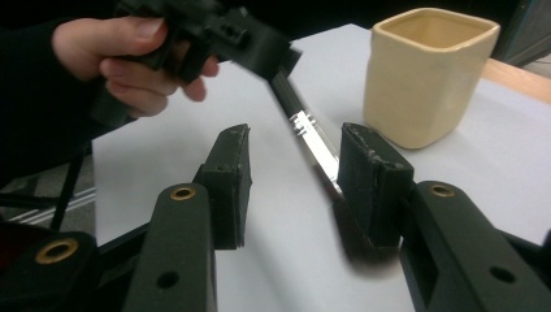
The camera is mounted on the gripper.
more distant: point (360, 174) or point (519, 173): point (519, 173)
foreground pick, point (163, 152) vs point (354, 154): point (354, 154)
depth reading for point (437, 25) (centimetres): 28.0
3D distance between point (354, 154) and point (437, 25) (centimetres): 26.8
point (30, 86) depth from viewpoint (centimetres): 19.9
point (165, 99) depth (from camera) (centimetres): 20.6
